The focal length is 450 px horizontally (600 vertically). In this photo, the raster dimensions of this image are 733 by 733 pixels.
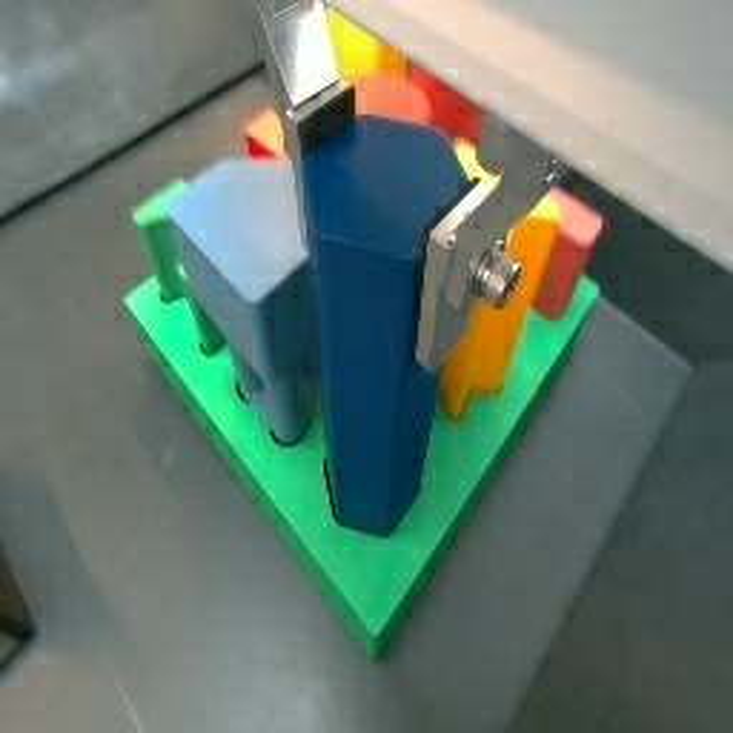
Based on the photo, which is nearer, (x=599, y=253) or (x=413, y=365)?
(x=413, y=365)

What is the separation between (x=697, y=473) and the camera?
263 millimetres

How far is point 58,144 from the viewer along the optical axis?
1.393 ft

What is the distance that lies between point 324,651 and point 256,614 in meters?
0.043

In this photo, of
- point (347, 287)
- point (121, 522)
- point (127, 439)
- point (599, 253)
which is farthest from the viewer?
point (599, 253)

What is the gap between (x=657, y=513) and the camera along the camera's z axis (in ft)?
0.855

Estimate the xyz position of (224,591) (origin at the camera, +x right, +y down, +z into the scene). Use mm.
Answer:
(-79, 100, 264)

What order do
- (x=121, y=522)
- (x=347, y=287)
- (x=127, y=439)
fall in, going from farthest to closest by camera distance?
(x=127, y=439) > (x=121, y=522) > (x=347, y=287)

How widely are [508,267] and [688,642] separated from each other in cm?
18.9

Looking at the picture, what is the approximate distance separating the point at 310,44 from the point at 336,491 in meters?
0.138

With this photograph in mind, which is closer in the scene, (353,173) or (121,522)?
(353,173)

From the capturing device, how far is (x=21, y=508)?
0.940ft

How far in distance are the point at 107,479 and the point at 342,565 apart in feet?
0.581

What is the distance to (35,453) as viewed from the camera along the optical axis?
0.997 feet

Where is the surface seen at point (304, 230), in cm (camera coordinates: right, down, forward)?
(-1.9, -3.6, 15.7)

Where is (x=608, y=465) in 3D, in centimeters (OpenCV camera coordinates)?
(16.8, 5.0, 29.8)

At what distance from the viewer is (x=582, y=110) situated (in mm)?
68

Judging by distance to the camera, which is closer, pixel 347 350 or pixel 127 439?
pixel 347 350

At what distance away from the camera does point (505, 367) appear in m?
0.248

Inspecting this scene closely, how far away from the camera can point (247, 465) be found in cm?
24.5

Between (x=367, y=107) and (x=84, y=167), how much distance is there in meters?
0.354

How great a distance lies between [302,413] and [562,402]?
0.641ft

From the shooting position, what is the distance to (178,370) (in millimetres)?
273
